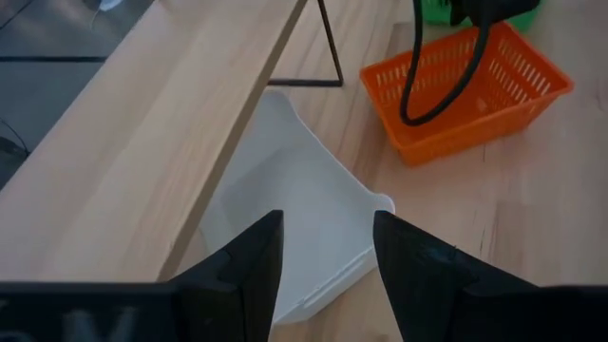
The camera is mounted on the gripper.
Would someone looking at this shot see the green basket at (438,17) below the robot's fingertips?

No.

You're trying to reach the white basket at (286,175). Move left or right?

That's left.

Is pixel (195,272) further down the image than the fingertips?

Yes.

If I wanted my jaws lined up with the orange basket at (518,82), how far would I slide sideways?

19.8 centimeters to the right, roughly.

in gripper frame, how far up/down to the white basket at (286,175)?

The up/down offset of the white basket at (286,175) from the tool axis, in the end effector's frame, is 6.8 centimeters down.

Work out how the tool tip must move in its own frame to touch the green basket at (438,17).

The gripper should go 16.4 centimeters to the right, 11.3 centimeters up and 35.5 centimeters forward.

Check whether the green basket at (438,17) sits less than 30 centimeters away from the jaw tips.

No

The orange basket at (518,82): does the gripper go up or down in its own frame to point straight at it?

Move up.

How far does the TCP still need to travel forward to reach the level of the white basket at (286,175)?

24.0 centimeters forward.

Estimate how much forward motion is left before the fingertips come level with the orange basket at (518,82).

Around 21.8 centimeters to go.

